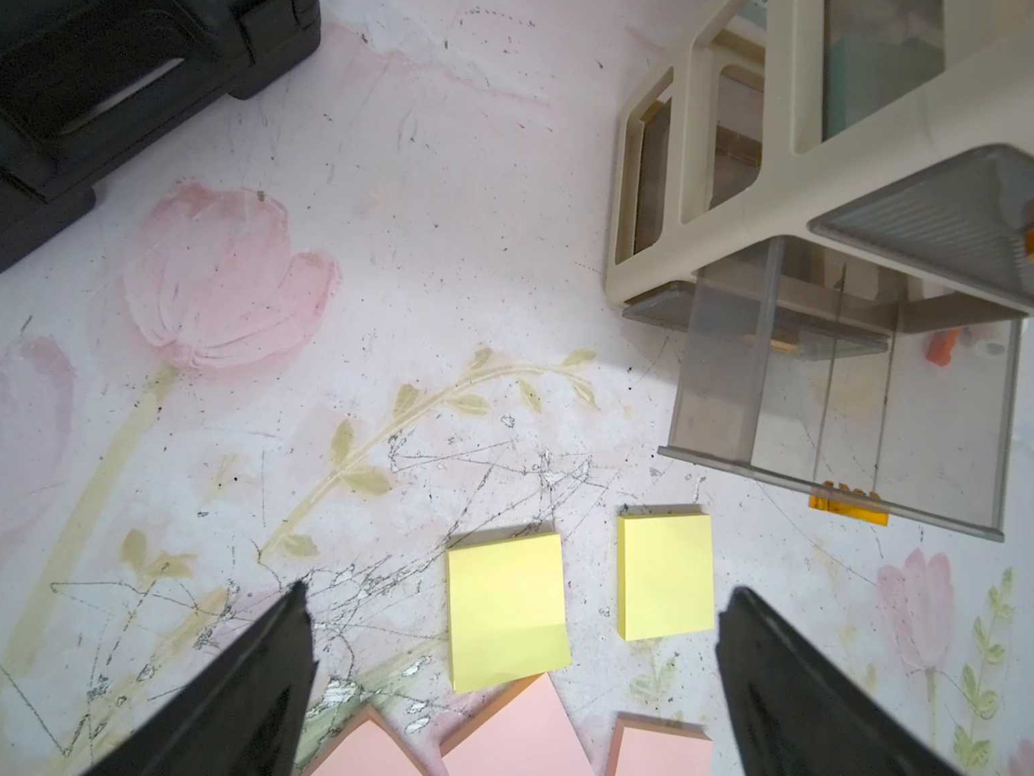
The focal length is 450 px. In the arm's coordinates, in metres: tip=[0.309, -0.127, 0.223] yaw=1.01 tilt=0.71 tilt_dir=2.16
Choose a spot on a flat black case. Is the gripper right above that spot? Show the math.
Flat black case: pixel (55, 92)
Spot straight below the gripper: (410, 500)
Gap right in the image: about -0.185 m
Gap up in the image: about 0.197 m
Image right, in the arm's axes = (cos(yaw), sin(yaw)) = (cos(1.01), sin(1.01)) = (0.532, 0.847)
Image up, in the arm's axes = (-sin(yaw), cos(yaw)) = (-0.847, 0.532)
Move = gap right * image right + gap up * image up = -0.185 * (0.532, 0.847) + 0.197 * (-0.847, 0.532) = (-0.265, -0.052) m
Goal = tip + move = (0.309, -0.127) + (-0.265, -0.052) = (0.044, -0.179) m
Distance to move = sqrt((-0.265)^2 + (-0.052)^2) = 0.270 m
Lined up (within 0.02 m)? 0.270 >= 0.02, so no
